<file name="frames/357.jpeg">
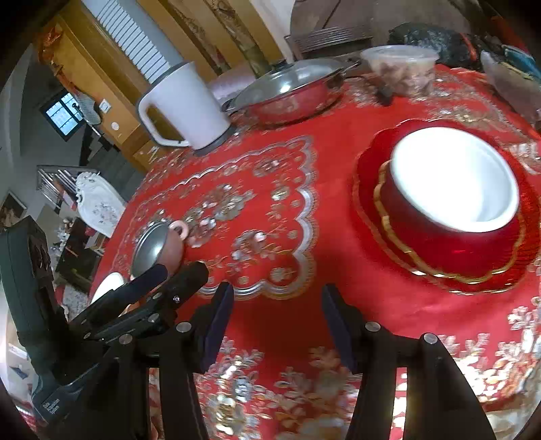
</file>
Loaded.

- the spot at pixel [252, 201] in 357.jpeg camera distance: 11.6 inches
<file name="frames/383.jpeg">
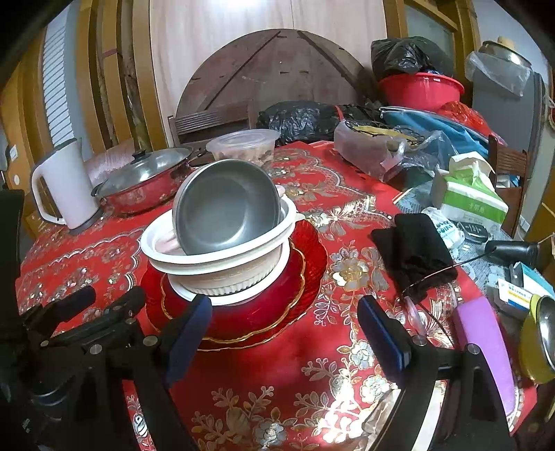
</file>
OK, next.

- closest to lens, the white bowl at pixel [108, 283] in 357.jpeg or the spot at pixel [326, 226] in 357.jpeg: the spot at pixel [326, 226] in 357.jpeg
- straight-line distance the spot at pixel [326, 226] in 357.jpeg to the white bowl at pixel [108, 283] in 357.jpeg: 15.2 inches
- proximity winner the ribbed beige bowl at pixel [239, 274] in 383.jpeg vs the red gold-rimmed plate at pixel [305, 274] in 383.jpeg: the ribbed beige bowl
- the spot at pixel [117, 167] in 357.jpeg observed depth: 101.4 inches
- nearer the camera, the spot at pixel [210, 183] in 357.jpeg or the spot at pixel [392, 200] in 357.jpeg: the spot at pixel [392, 200] in 357.jpeg
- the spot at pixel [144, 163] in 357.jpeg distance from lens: 46.9 inches
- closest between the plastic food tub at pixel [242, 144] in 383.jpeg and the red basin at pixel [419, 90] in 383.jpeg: the plastic food tub
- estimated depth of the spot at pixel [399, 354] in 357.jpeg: 2.4 inches
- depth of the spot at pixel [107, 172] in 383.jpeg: 30.2 inches
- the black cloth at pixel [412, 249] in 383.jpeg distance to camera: 8.4 inches
